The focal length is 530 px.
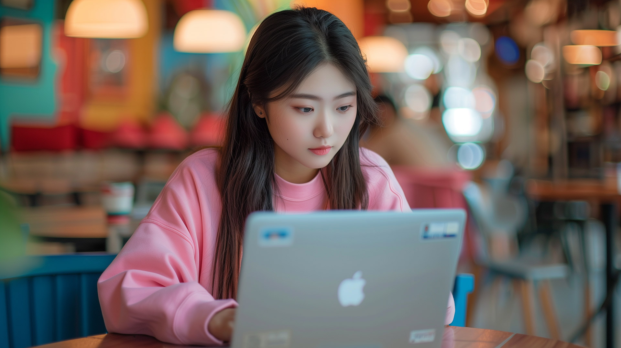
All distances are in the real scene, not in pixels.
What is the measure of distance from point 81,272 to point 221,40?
2.91 metres

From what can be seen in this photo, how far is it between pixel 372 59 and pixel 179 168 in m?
5.03

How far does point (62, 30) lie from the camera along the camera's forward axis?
826 cm

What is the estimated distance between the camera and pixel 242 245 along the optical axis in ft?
3.49

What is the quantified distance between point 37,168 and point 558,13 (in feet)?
22.5

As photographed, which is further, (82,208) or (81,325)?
(82,208)

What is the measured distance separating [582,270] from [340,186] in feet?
9.44

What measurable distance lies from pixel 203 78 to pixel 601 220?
8521mm

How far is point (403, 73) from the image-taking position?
13844mm

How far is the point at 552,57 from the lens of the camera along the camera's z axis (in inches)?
320

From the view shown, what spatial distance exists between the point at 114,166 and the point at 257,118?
6.30m

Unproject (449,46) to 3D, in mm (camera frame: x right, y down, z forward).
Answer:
(3451, -3155, 13211)

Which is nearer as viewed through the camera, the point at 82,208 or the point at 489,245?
the point at 82,208

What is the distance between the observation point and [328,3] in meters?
6.85

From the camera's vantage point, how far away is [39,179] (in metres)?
4.26

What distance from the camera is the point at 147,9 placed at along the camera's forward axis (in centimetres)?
901

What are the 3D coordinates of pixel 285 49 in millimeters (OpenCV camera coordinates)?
(-48, -238, 1018)

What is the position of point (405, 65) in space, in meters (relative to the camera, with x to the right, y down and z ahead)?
(2.45, -2.79, 13.74)

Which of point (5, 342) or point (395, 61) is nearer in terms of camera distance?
point (5, 342)

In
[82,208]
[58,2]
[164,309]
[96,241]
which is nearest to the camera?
[164,309]

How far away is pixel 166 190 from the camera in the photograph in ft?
3.34

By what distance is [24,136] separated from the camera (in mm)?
5551

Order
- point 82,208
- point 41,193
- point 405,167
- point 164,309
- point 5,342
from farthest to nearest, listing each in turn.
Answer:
point 405,167, point 41,193, point 82,208, point 5,342, point 164,309
